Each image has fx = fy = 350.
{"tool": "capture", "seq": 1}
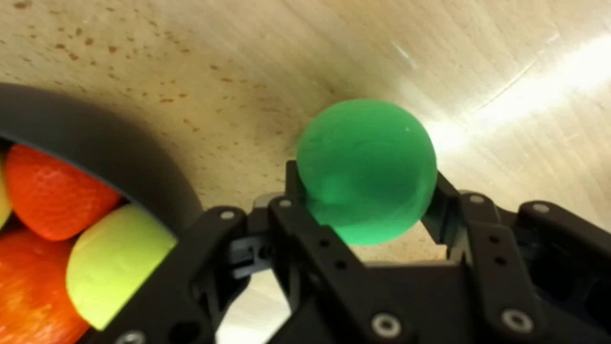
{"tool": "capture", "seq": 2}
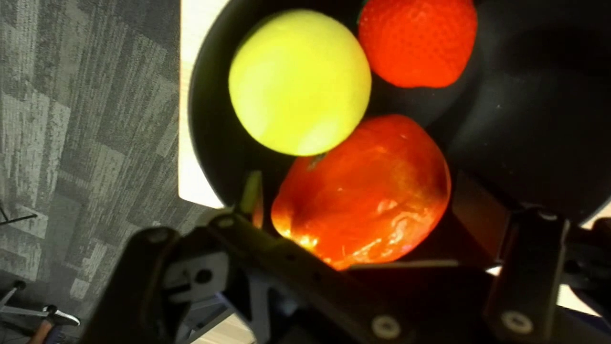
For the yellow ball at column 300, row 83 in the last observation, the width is 6 cm.
